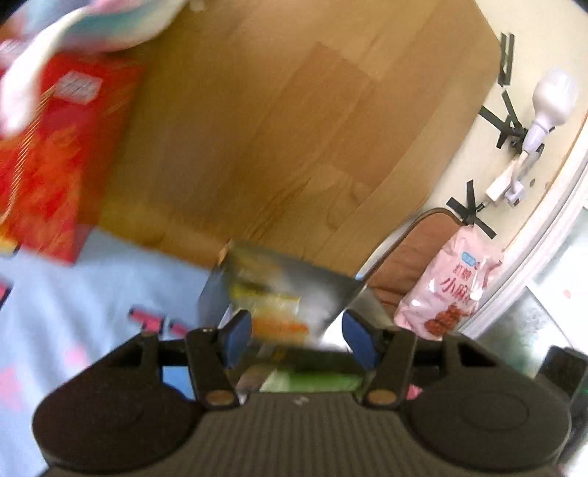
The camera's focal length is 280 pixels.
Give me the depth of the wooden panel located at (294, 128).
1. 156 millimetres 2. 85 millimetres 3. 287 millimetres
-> 3.
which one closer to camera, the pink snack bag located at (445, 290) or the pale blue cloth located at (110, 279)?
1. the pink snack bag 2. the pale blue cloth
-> 2.
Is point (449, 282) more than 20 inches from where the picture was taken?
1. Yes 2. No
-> 2.
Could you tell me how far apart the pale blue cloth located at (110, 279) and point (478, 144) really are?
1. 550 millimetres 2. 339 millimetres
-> 1.
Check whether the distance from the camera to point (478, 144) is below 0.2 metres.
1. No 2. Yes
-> 1.
